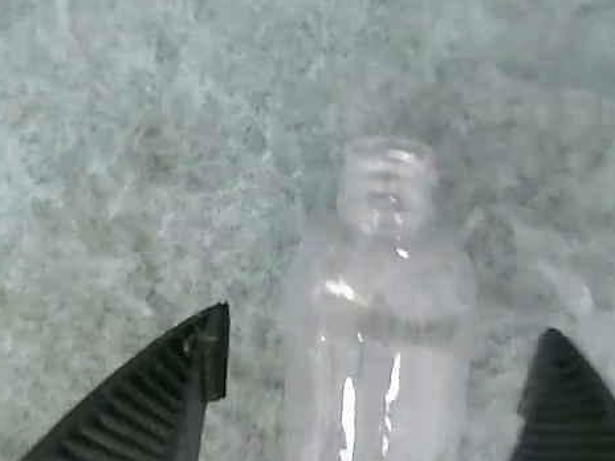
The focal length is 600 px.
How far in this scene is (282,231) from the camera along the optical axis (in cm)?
15.3

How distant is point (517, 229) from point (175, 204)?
87mm

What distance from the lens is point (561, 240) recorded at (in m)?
0.155

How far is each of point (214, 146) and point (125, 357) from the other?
0.066m

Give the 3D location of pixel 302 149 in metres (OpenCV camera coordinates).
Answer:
(-0.001, -0.020, 0.145)

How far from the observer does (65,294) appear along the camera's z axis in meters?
0.159

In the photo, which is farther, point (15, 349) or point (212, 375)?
point (15, 349)

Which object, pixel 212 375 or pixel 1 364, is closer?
pixel 212 375

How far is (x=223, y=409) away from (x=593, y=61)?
13.3cm

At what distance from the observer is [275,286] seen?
0.159 m

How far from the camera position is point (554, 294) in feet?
0.528

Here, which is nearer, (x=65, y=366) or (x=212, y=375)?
(x=212, y=375)

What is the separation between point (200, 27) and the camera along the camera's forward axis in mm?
134

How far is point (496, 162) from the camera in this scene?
0.147 meters

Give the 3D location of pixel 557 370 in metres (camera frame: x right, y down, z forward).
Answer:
(0.045, 0.025, 0.108)

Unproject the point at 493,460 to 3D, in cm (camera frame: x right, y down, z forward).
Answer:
(5.6, 6.9, 18.2)

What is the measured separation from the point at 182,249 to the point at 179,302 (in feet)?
0.052

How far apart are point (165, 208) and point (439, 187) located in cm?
6.9

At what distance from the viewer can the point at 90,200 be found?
149 mm

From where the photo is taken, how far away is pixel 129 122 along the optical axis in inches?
5.58

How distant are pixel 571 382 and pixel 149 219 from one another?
102 millimetres
